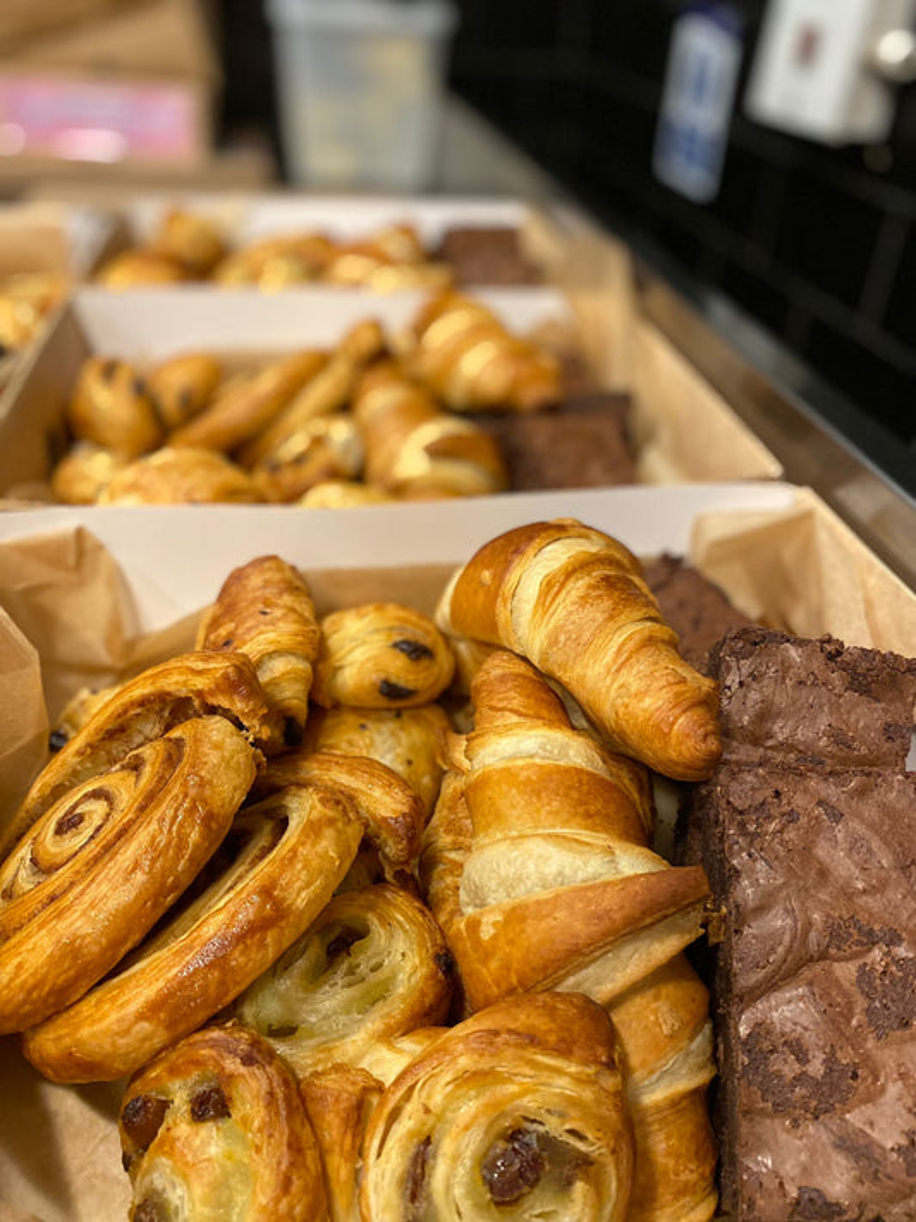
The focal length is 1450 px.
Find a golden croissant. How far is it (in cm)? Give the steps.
Pixel: (592, 638)
Opposite edges: (485, 545), (719, 755)
Size in the image = sqrt((719 - 485)^2 + (755 - 545)^2) = 314 px
Real size: about 8.5 cm
Depth = focal length * real size / size in the image = 1450 * 8.5 / 314 = 39.3 cm
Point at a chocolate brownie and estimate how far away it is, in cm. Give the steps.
Pixel: (567, 444)
Opposite edges: (500, 447), (628, 440)
Size in the image = sqrt((628 - 500)^2 + (447 - 440)^2) = 128 px
Real size: about 5.3 cm
Depth = focal length * real size / size in the image = 1450 * 5.3 / 128 = 60.0 cm
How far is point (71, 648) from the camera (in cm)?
48.0
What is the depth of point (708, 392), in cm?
60.2
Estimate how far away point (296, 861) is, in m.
0.355
